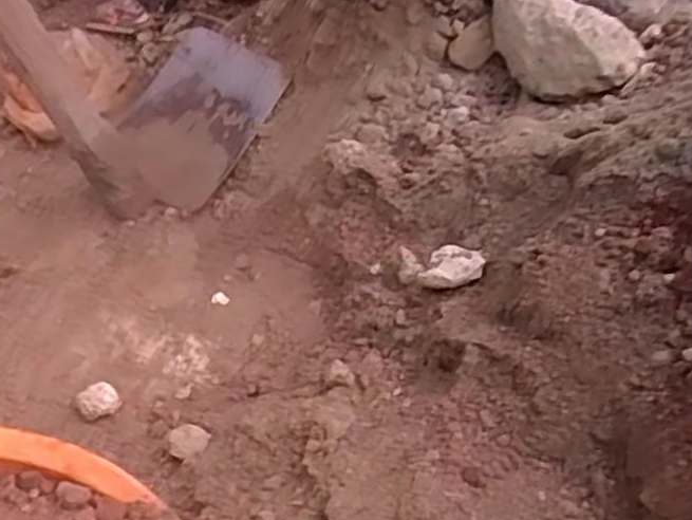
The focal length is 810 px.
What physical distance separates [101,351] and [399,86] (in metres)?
0.419

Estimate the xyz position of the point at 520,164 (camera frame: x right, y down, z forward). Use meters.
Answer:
(0.157, -0.086, 0.731)

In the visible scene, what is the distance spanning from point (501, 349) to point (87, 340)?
444 millimetres

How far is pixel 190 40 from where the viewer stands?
1.039m

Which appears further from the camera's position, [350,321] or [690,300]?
[350,321]

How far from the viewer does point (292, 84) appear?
0.982 m

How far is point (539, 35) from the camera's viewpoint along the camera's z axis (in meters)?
0.800

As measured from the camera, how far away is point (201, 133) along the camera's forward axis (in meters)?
1.010

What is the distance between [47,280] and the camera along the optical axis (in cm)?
91.8

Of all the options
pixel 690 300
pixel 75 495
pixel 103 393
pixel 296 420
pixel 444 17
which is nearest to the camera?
pixel 690 300

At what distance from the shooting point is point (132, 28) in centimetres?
118.6

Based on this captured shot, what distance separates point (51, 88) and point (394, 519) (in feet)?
1.684

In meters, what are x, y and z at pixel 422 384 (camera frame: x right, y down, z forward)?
(0.065, 0.105, 0.690)

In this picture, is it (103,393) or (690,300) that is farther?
(103,393)

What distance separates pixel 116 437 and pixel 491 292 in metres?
0.373

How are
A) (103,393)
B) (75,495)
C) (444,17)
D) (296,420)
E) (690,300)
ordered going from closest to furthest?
(690,300) < (75,495) < (296,420) < (103,393) < (444,17)

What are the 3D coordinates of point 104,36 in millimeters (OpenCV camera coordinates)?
(-353, -326, 1190)

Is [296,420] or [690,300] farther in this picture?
[296,420]

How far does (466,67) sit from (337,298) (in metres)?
0.303

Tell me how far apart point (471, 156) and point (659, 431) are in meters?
0.334

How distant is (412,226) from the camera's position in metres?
0.804

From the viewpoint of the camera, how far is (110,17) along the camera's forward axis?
4.052 ft

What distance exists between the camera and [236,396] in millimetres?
783
